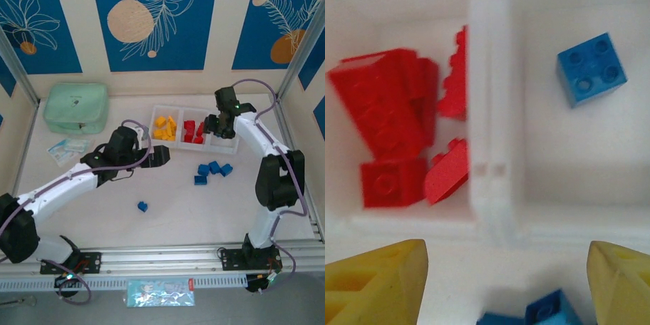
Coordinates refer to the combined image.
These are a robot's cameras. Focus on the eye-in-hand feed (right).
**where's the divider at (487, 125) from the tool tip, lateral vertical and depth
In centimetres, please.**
1cm left, 2cm up and 6cm forward

